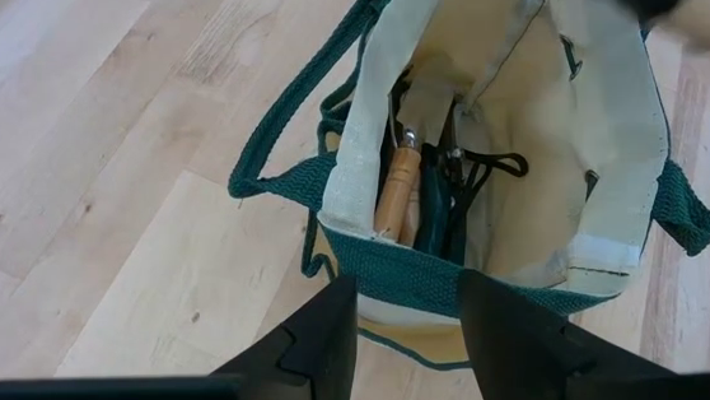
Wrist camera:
(1) Depth check: which is nearer the camera, the surface at <462, 36> or the surface at <496, 373>?
Solution: surface at <496, 373>
(2) Depth check: which is nearer the camera, the surface at <187, 68> or the surface at <75, 315>?
Solution: surface at <75, 315>
(3) What's the depth to the surface at <421, 173>? Give it in cm.
Solution: 26.6
(4) From the viewpoint of this shot, is the surface at <40, 156> under 40 cm away? Write 1 for yes and 0 for no.
Solution: 1
(5) Depth of the surface at <121, 167> from the viewer? Give it in cm.
Solution: 28.1
(6) I want to know how far the surface at <75, 315> is from the surface at <187, 68>. Give it in cm.
Solution: 18.5
